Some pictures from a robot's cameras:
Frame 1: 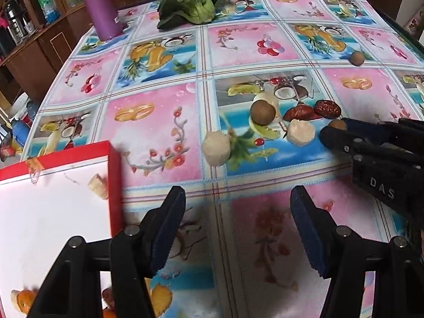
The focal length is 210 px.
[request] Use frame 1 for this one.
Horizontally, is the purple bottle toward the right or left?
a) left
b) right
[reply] a
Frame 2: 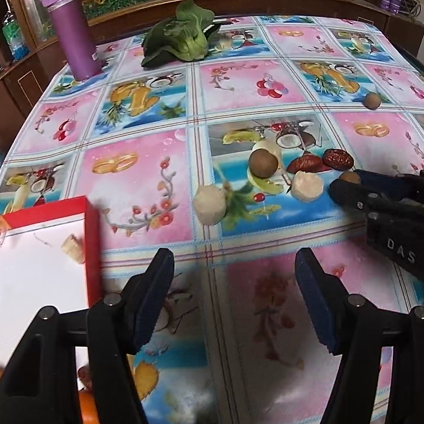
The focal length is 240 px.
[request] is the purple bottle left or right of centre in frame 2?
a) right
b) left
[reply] b
